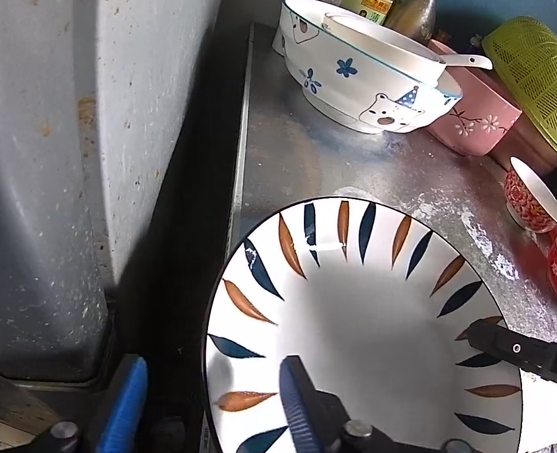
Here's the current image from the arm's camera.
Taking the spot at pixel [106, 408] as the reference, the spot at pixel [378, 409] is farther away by 0.08 m.
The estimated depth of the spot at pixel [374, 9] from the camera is 0.37 m.
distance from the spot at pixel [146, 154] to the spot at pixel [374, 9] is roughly 0.37 m
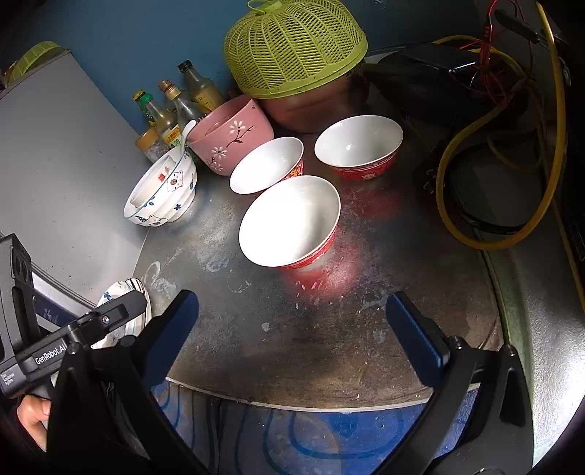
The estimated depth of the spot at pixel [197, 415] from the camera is 0.18 m.
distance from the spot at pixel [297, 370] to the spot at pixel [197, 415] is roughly 0.15 m
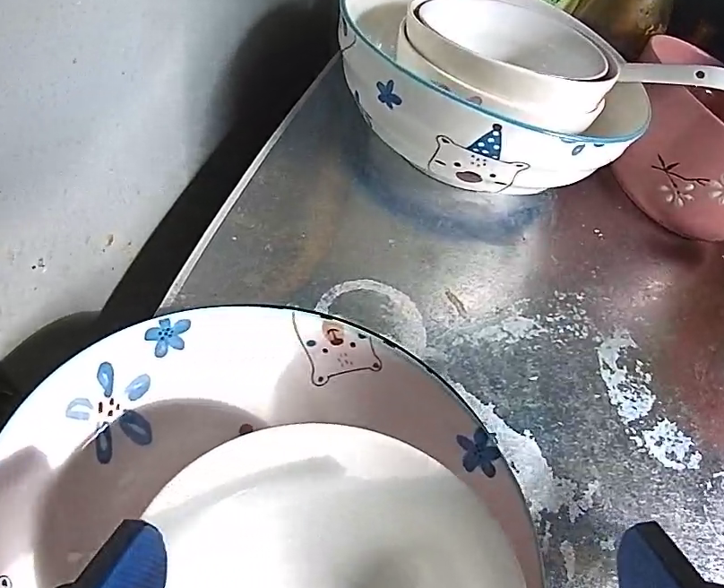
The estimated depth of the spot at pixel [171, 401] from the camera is 0.19 m.
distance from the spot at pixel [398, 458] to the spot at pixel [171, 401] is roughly 0.09 m
